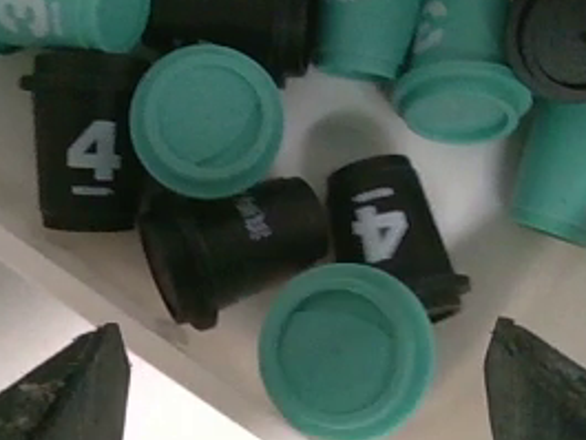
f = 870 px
Which one is more distant from the lens: the spot at (536, 131) or the spot at (91, 85)?

the spot at (536, 131)

Looking at this photo, what's the depth of the spot at (217, 76)? Use millimeters.

201 mm

Could you check if the spot at (542, 317) is closer to the camera than 130 mm?

nope

how far the spot at (217, 76) from the spot at (536, 131)
Use millimeters.

92 mm

Any idea how far the spot at (162, 107) is from the spot at (542, 317)? Use millimeters.

122 mm

Tell me the distance from the viewpoint to the spot at (370, 306). Use millimeters.

179 mm

Straight-line distance, the spot at (91, 85) to the spot at (370, 306)? Use millimeters.

85 mm

Camera-to-spot at (162, 107) range? Use millimeters.

198 mm

